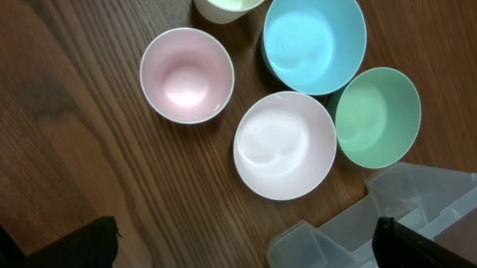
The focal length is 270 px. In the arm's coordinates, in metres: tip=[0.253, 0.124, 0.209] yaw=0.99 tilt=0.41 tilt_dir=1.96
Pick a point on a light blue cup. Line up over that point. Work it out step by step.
Light blue cup: pixel (315, 35)
Where the gripper would land: (200, 141)
Gap right in the picture ≈ 0.138 m
Gap up in the picture ≈ 0.128 m
Picture right, in the arm's axes = (cos(yaw), sin(yaw)) = (cos(0.99), sin(0.99)) = (0.549, 0.836)
Picture up, in the arm's axes = (-sin(yaw), cos(yaw)) = (-0.836, 0.549)
Move = gap right × picture right + gap up × picture up = 0.138 × (0.549, 0.836) + 0.128 × (-0.836, 0.549) = (-0.031, 0.186) m
Goal = tip + move = (0.253, 0.124) + (-0.031, 0.186) = (0.222, 0.310) m
Distance to move = √((-0.031)² + 0.186²) = 0.189 m
Lined up to begin with (within 0.02 m)? 0.189 ≥ 0.02, so no
